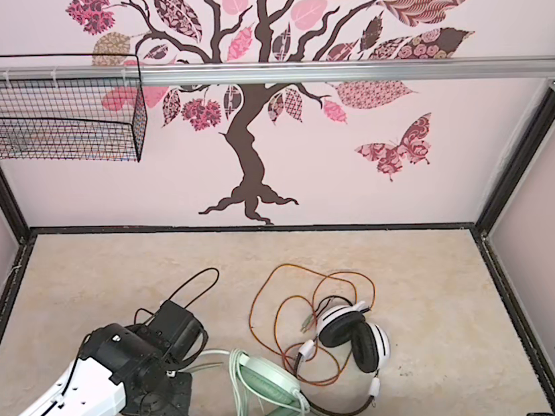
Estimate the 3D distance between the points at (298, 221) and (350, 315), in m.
0.366
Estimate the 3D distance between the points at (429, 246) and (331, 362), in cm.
43.6
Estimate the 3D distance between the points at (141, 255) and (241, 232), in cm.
25.8
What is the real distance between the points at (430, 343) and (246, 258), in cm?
45.3
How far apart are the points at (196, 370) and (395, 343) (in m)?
0.470
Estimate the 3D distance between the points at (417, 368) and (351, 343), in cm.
14.3
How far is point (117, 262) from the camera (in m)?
1.167
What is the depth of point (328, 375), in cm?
97.4
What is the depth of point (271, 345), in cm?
102.0
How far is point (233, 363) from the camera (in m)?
0.754
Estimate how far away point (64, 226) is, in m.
1.269
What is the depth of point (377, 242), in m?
1.208
